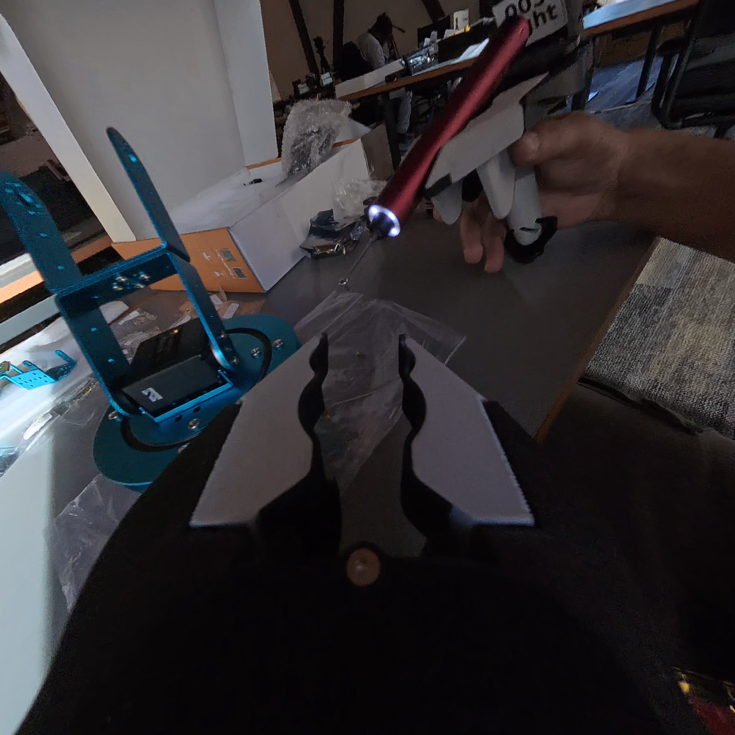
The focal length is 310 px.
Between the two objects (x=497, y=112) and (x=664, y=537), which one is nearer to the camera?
(x=497, y=112)

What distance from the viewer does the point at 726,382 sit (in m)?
0.90

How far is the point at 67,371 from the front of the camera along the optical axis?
0.39 m

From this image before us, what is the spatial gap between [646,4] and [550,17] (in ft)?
7.04

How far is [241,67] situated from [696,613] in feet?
2.84

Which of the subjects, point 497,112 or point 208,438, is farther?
point 497,112

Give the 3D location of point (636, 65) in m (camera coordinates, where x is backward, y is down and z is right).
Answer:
(-3.466, -3.393, 3.027)

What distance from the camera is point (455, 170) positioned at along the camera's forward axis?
16.1 cm

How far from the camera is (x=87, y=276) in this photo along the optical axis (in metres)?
0.14

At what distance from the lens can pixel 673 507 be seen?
265 mm

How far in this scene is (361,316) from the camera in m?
0.31

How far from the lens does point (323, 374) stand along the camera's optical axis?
0.13 m

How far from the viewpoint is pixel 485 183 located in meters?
0.18

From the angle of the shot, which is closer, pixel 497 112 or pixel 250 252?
pixel 497 112

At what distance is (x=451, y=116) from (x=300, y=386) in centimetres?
17.5

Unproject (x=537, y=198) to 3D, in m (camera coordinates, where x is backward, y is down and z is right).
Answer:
(-0.248, -0.136, 0.136)

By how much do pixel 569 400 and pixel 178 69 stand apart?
0.72 m
